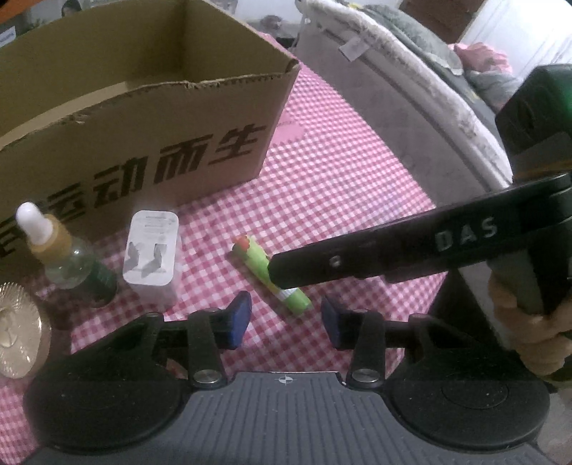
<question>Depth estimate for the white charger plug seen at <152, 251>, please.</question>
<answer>5.0 in</answer>
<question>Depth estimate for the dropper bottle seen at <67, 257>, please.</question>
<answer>3.7 in</answer>
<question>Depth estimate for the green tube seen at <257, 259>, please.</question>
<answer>7.0 in</answer>
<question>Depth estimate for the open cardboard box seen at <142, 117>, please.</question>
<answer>3.9 in</answer>
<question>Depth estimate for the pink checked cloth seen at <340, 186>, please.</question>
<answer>9.8 in</answer>
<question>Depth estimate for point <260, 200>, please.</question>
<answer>8.4 in</answer>
